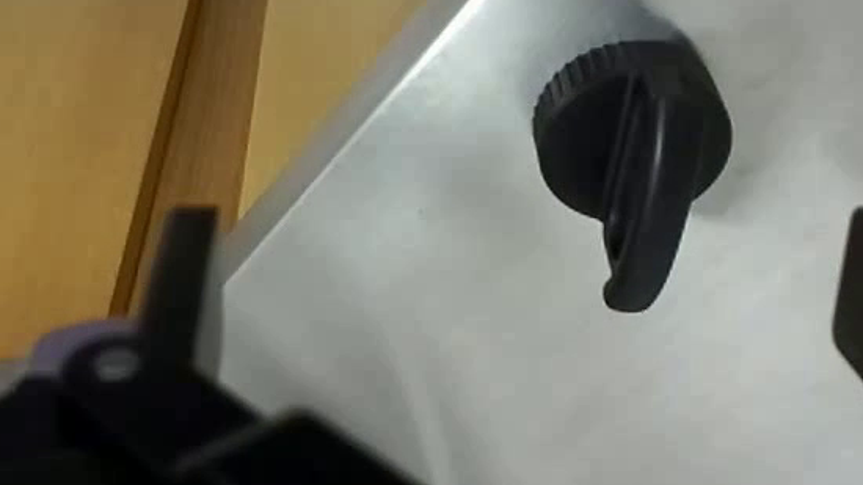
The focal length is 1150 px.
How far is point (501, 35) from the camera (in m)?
0.417
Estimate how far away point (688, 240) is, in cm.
46.8
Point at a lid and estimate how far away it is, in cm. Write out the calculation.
Location: (633, 159)
Edges: (588, 51), (682, 234)
Apparent size = sqrt((682 - 588)^2 + (234 - 51)^2) = 206 px
True size ≈ 7.3 cm
Depth = focal length * true size / apparent size = 1150 * 7.3 / 206 = 40.8 cm
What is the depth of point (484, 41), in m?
0.419
